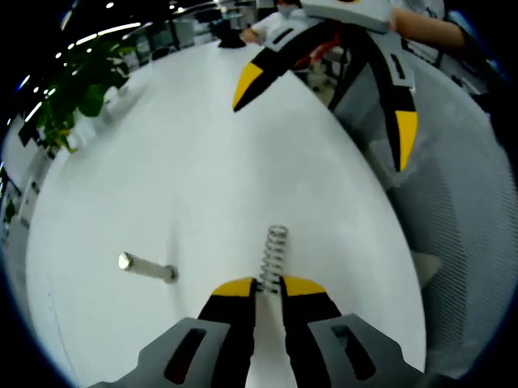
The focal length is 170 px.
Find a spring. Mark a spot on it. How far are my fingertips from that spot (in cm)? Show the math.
Where the fingertips would meet: pixel (268, 278), depth ≈ 11.6 cm
Spring: pixel (274, 255), depth ≈ 12.5 cm
Ahead = object depth − fingertip depth = 12.5 − 11.6 = 0.9 cm
Right of the fingertips ≈ 0.5 cm
Down from the fingertips ≈ -1.5 cm
Distance = √(ahead² + right² + down²) = √(0.9² + 0.5² + (-1.5)²) = 1.8 cm
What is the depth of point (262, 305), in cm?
10.9
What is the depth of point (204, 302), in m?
0.111
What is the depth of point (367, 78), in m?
0.160
